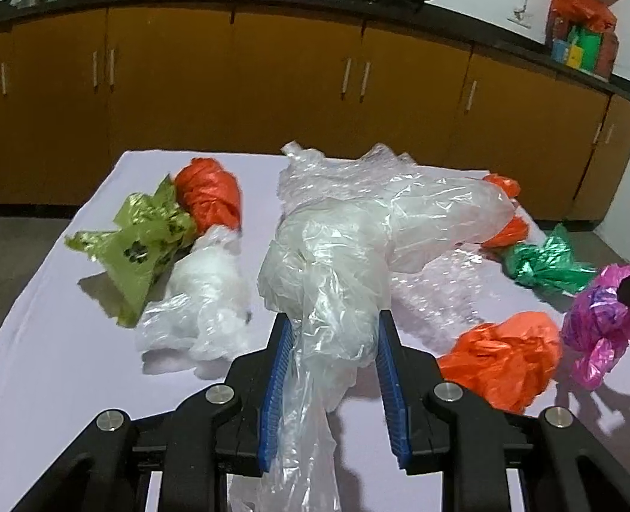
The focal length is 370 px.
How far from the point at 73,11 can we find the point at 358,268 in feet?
3.837

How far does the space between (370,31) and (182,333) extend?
1.020m

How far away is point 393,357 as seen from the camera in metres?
0.093

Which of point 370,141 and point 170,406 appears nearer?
point 170,406

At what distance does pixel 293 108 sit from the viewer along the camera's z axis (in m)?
1.035

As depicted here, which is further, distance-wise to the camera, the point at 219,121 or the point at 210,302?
the point at 219,121

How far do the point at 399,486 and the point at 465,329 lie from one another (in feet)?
0.484

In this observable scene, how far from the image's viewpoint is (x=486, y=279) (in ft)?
1.114

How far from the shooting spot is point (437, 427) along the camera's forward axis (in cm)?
6.8

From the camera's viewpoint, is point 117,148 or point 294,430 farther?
point 117,148

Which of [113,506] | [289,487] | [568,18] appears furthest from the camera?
[568,18]

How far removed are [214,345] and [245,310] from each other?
0.147 ft

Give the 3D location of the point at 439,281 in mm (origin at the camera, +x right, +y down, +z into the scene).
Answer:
(91, 20, 261)

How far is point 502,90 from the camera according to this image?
107.3cm

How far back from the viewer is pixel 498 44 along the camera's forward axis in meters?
0.959

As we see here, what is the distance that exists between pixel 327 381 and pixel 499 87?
1305 mm

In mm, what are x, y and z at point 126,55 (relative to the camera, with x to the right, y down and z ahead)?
(-552, -559, 845)

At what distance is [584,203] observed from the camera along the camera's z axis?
57.14 inches

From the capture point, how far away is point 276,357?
0.095m

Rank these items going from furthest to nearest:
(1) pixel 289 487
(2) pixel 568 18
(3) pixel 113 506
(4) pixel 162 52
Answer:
(2) pixel 568 18, (4) pixel 162 52, (1) pixel 289 487, (3) pixel 113 506

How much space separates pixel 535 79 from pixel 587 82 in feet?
1.039

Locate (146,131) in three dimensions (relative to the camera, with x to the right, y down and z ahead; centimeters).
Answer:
(-52.0, -36.9, 99.7)

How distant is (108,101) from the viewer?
913mm
